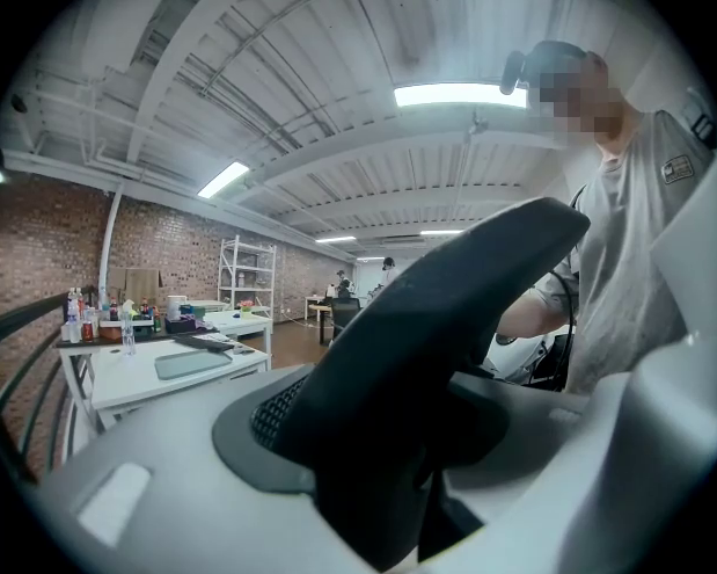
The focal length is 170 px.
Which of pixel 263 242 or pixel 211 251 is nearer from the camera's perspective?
pixel 211 251

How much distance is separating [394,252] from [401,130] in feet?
11.184

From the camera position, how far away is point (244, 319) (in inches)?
63.43

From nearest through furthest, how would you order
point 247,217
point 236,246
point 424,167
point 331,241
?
point 424,167
point 236,246
point 247,217
point 331,241

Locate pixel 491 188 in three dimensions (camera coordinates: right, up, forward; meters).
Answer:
(2.363, 1.740, 2.400)

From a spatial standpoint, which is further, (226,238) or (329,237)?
(329,237)

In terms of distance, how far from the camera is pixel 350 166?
236.8 centimetres

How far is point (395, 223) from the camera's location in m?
4.610

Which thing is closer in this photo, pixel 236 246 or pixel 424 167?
pixel 424 167

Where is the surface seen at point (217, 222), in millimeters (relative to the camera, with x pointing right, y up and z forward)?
(-2886, 1317, 2867)

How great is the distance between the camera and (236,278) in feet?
10.396

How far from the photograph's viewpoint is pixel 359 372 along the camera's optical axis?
0.211 ft

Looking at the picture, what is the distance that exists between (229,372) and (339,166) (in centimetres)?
284.6

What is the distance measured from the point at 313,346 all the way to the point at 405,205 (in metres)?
3.175

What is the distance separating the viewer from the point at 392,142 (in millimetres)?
1517

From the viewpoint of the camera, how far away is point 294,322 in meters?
4.868

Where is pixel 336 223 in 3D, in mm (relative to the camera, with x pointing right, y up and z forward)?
(-625, 1812, 4758)

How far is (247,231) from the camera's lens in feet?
11.724

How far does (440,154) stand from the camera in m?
1.932

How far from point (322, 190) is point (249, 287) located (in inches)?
102.83

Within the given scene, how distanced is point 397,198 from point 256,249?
3.030 metres

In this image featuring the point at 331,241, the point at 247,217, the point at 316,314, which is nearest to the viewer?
the point at 247,217

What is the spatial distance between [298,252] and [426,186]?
3.949 metres
